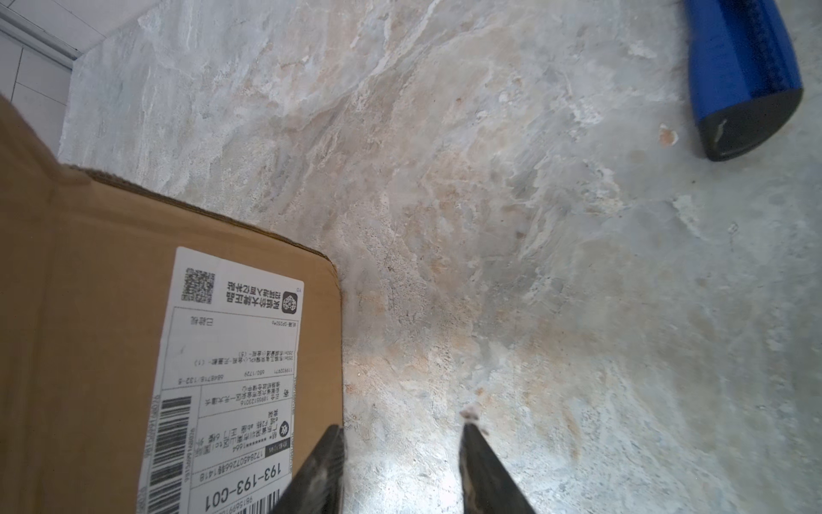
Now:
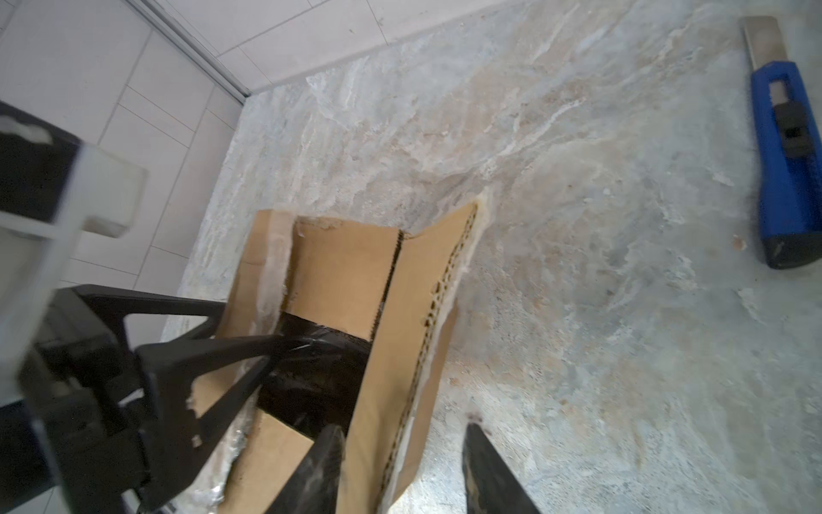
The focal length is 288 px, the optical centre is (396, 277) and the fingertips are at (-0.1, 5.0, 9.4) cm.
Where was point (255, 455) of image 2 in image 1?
out of view
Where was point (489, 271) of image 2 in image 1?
[376, 234]
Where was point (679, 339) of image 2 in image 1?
[608, 281]
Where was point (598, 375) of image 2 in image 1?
[516, 348]
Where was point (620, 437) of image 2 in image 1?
[550, 426]
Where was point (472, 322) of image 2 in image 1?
[363, 306]
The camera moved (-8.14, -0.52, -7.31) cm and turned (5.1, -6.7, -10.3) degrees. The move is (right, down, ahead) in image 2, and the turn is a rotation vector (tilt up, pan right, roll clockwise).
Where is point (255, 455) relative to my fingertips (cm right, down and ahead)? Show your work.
In image 1: out of view, so can't triangulate
Depth by eye ≈ 18.2 cm
Right of the camera ≈ -8.8 cm
Down from the camera ≈ 10.4 cm
Offset = (right, down, depth) - fingertips = (-8.8, 10.4, 18.2) - (-0.1, 5.0, 9.4) = (-8.7, 5.4, 8.8) cm
Is that point where the fingertips would close? no
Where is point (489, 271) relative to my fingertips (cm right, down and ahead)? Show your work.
In image 1: (376, 234)
Lens distortion: small
Without the rotation = (376, 234) rotated by (-5.1, 6.7, 10.3) degrees = (415, 260)
Parallax in x = 415 - 489 = -74 px
Pixels from centre = 415 - 396 = 19 px
Depth = (focal length · move right - pixels from centre · move ahead) / parallax = (288 · (-8.14) - 19 · (-7.31)) / (-74) = (-2344.32 - (-138.89)) / (-74) = -2205.43 / (-74) = 29.8 cm
Right of the camera = (x - centre x) · depth / focal length = (489 - 396) · 29.8 / 288 = 9.6 cm
Down from the camera = (y - centre y) · depth / focal length = (271 - 277) · 29.8 / 288 = -0.6 cm
Offset = (right, down, depth) - fingertips = (9.6, -0.6, 29.8) - (-0.1, 5.0, 9.4) = (9.7, -5.6, 20.4) cm
Is that point where the fingertips would close? no
